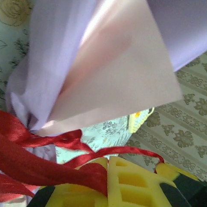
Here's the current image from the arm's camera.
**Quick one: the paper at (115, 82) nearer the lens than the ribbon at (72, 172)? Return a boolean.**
false

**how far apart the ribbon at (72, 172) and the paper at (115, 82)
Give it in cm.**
Around 6.6 centimeters.

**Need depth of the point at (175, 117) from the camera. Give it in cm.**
Maybe 64.7 centimeters.

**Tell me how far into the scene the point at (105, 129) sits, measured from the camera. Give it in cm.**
I'd estimate 39.6 centimeters.

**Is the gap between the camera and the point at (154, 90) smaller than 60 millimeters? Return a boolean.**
false

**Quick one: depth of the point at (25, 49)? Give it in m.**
Depth: 0.145 meters.

